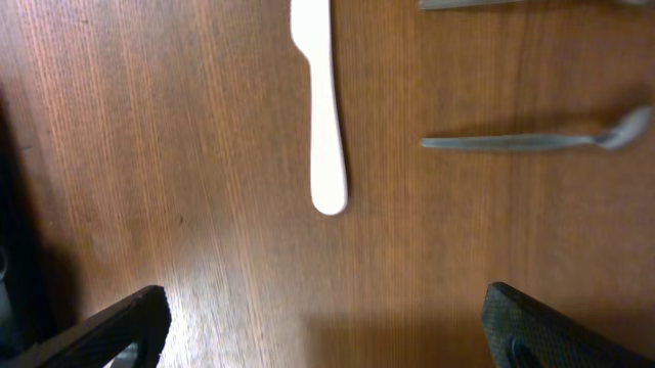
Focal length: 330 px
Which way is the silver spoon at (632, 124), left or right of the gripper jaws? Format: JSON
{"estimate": "right"}
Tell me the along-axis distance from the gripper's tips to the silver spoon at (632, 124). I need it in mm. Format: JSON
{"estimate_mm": 128}
